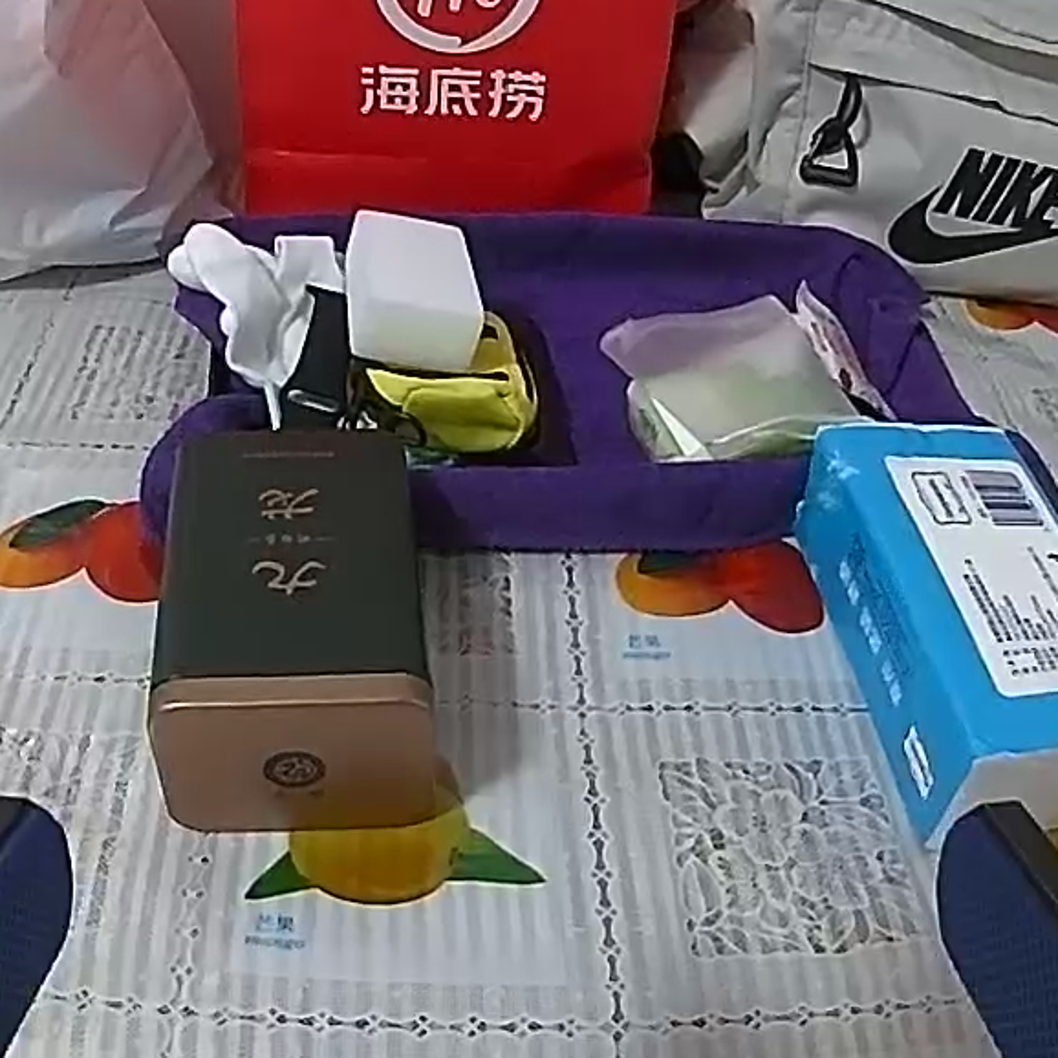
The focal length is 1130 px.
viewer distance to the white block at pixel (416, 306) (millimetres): 446
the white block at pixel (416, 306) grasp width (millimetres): 53
